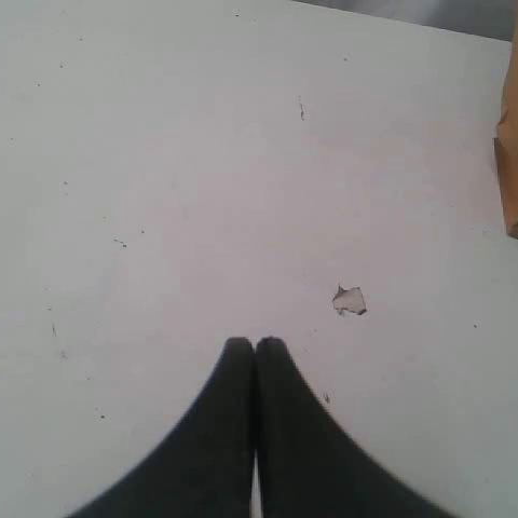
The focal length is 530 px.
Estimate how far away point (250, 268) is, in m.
0.32
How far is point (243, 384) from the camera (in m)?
0.09
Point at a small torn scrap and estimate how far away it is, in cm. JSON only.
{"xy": [349, 299], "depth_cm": 31.9}
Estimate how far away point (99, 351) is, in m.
0.27
